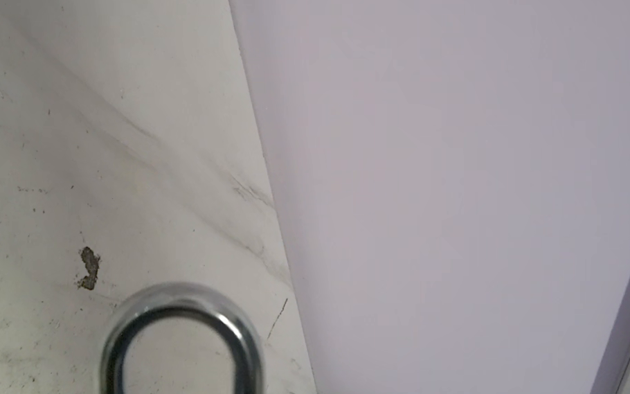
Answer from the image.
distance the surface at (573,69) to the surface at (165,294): 44.3 centimeters
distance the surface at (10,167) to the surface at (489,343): 60.7 centimeters
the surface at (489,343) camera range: 66.8 centimeters
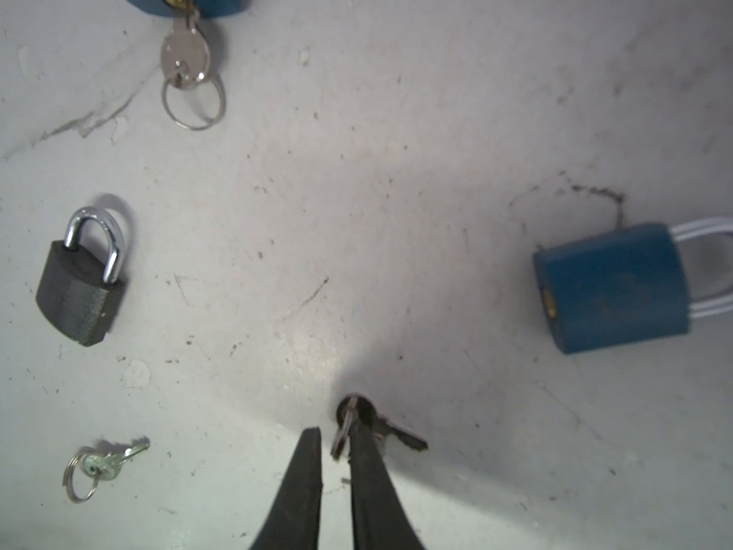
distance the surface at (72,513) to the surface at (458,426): 20.4 centimeters
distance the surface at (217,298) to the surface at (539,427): 11.0 centimeters
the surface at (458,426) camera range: 10.0 centimeters
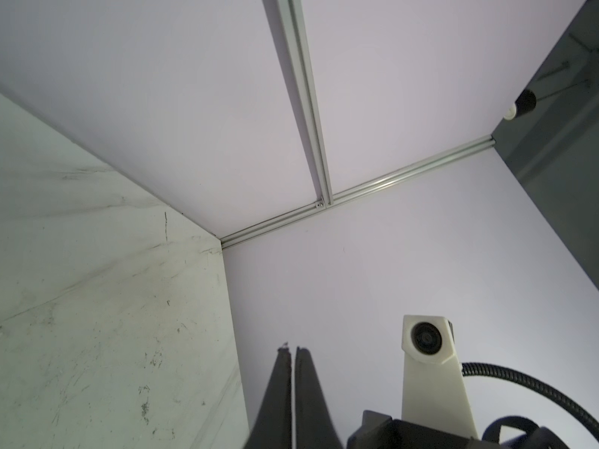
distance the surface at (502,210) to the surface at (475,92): 34.8 centimeters
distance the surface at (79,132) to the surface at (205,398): 51.7 centimeters
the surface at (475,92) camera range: 61.4 centimeters
